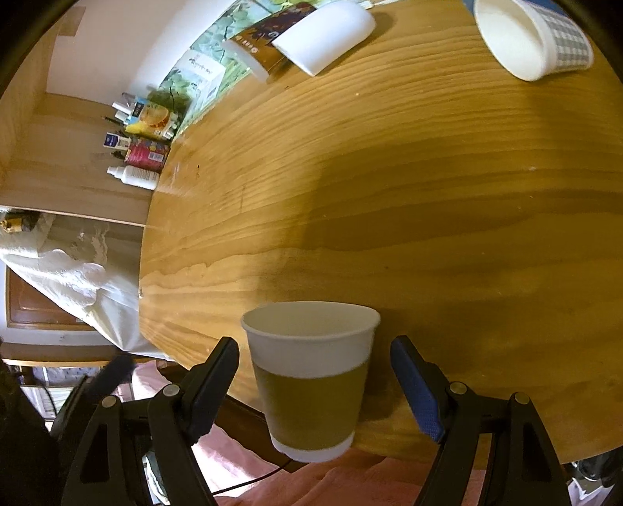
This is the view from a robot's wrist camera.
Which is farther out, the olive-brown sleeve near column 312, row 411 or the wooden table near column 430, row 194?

the wooden table

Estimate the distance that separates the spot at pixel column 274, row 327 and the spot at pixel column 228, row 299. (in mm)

120 mm

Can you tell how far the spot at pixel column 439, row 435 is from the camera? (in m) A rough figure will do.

0.05 m

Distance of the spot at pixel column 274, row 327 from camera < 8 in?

yep

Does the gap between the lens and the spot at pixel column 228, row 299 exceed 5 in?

yep

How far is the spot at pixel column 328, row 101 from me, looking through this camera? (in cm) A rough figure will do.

18 cm

